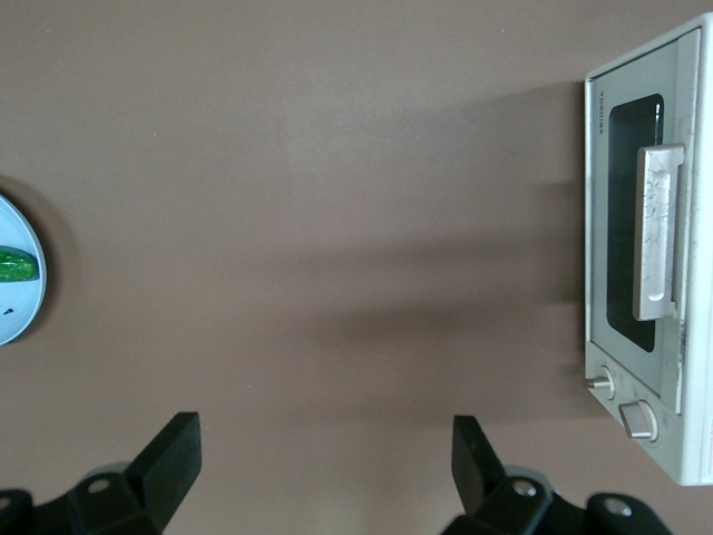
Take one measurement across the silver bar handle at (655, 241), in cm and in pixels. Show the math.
Physical span ≈ 13.3 cm
Edge pixels: (651, 318), (661, 145)
Span in pixels = sqrt((661 - 651)^2 + (318 - 145)^2) = 173 px
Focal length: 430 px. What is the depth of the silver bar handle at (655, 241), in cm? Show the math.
Distance from the camera = focal length * physical span / span in pixels = 430 * 13.3 / 173 = 33.1 cm
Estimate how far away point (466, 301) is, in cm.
53.7
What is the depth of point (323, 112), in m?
0.500
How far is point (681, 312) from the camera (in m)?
0.325
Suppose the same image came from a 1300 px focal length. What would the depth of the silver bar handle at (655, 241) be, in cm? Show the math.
Distance from the camera = focal length * physical span / span in pixels = 1300 * 13.3 / 173 = 99.9 cm
